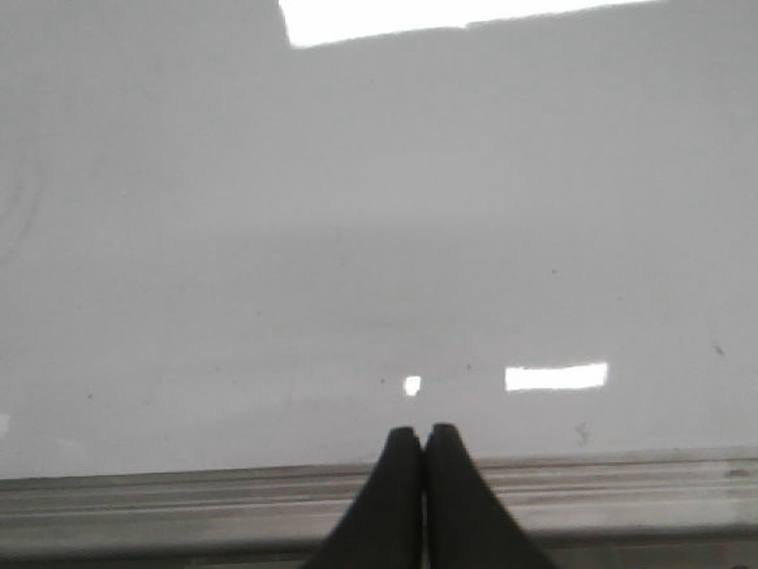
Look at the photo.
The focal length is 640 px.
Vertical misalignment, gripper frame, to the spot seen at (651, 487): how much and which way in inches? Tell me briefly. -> Estimate: 1.2 in down.
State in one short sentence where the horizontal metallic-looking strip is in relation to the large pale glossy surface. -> The strip runs along the lower edge of the pale glossy surface, just below it in the photo.
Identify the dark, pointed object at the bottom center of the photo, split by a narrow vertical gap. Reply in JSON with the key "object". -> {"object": "gripper fingers"}
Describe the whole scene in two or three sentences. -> A large, pale grey glossy surface with small dark specks and bright white reflections fills most of the view. A greyish, metallic-looking strip runs horizontally along its lower edge. Dark gripper fingers point up from the bottom center, and no loose objects are clearly visible on the surface.
